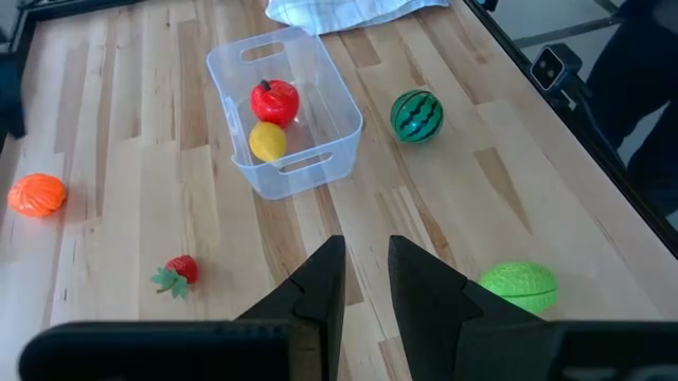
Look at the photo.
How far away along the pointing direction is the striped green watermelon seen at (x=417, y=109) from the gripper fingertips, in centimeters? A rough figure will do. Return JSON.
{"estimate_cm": 31}
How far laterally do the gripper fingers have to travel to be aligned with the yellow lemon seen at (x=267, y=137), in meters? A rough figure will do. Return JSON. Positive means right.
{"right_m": -0.10}
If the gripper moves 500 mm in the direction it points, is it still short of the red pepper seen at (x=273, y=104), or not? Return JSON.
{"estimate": false}
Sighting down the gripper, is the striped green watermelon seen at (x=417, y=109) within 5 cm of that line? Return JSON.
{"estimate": false}
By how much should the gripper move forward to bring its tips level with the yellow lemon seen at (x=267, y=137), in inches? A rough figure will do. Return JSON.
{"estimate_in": 11}
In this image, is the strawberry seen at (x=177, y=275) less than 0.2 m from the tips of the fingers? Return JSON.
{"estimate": false}
